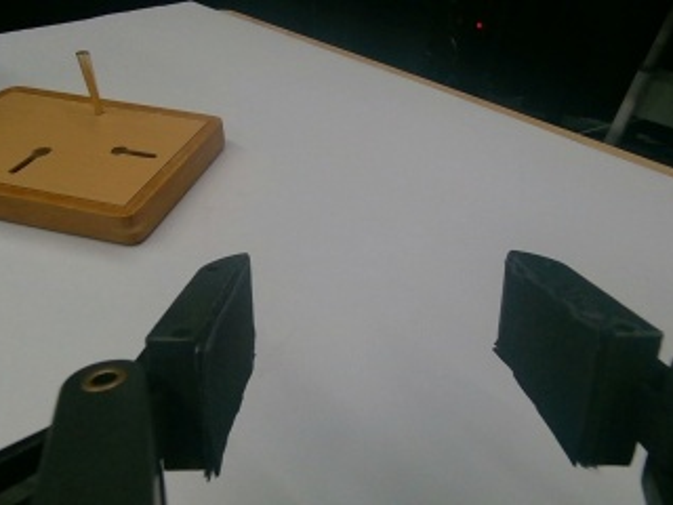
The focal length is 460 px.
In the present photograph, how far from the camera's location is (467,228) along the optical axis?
277 mm

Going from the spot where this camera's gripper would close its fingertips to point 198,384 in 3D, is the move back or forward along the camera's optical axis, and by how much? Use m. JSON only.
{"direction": "back", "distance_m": 0.044}

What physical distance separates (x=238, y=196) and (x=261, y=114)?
4.35 inches

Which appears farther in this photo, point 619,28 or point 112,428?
point 619,28

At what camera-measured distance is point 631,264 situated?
10.42 inches

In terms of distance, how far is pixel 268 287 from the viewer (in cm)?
22.9

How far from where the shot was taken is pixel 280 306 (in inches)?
8.69

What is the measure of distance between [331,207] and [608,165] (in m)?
0.225

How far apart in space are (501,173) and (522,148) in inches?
1.82

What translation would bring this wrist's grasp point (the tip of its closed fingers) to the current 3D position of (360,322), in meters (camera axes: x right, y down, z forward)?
(0.002, 0.025, 0.104)

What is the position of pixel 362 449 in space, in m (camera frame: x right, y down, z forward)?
(0.010, 0.074, 0.172)

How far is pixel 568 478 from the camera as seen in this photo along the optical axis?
0.558 feet

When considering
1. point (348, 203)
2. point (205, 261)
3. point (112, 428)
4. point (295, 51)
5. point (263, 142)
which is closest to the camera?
point (112, 428)

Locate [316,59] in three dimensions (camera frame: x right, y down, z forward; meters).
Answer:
(-0.020, -0.194, 0.460)

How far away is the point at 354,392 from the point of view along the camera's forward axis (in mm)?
190

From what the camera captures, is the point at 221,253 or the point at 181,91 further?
the point at 181,91

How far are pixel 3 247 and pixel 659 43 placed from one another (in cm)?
178.4

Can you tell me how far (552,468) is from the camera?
173 millimetres

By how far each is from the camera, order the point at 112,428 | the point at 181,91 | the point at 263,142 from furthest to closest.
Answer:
the point at 181,91 > the point at 263,142 > the point at 112,428

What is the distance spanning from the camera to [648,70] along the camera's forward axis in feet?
4.722

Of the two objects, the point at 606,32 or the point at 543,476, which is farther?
the point at 606,32

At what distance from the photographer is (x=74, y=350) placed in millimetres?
194

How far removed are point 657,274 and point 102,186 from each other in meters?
0.319

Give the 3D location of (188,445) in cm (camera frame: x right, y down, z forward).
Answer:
(-2.3, 3.0, 7.0)

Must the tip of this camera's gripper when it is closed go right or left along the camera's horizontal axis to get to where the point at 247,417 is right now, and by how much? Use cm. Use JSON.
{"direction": "left", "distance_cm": 4.4}

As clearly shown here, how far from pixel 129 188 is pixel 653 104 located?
68.44 inches

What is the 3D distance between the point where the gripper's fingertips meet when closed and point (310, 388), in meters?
0.093
